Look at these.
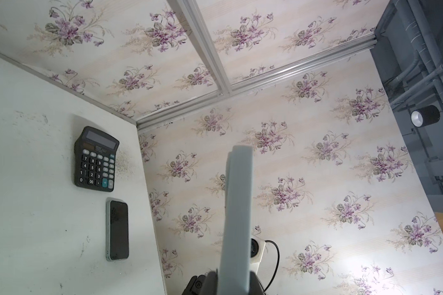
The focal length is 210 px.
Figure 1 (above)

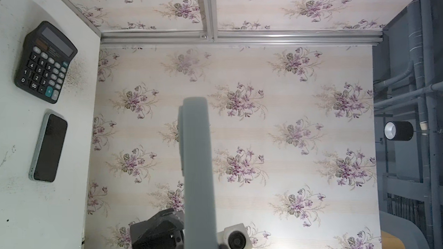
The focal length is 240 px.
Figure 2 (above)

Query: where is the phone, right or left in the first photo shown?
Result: left
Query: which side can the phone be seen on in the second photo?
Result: left
